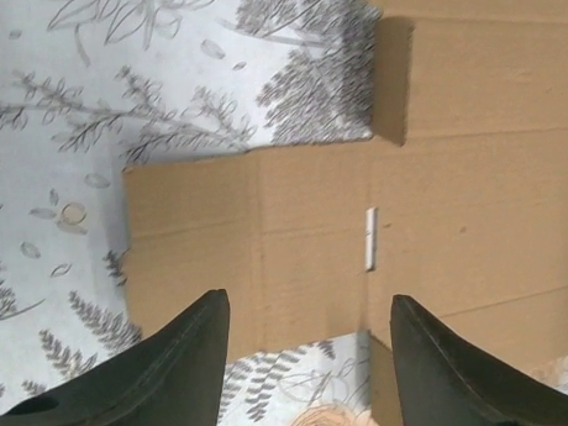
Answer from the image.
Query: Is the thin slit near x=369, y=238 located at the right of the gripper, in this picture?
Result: Yep.
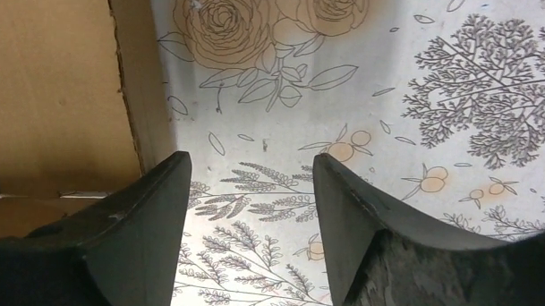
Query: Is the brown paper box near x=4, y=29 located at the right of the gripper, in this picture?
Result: Nope.
